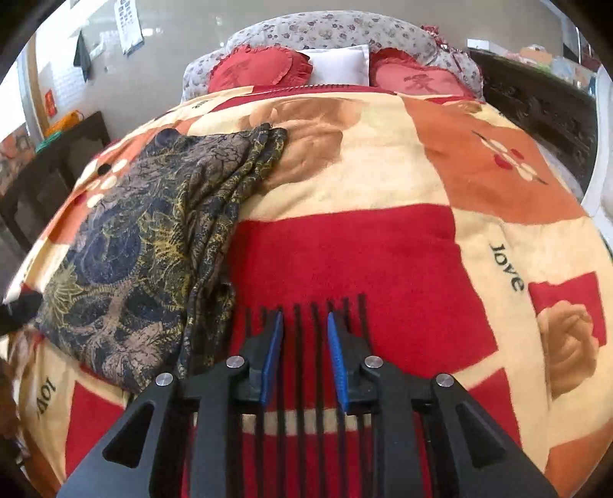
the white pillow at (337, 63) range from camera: 0.58 meters.
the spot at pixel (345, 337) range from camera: 0.09 meters.
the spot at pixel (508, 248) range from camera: 0.16 meters.
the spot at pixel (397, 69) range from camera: 0.60 meters.
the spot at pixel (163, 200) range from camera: 0.14 meters.
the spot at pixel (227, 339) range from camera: 0.11 meters.
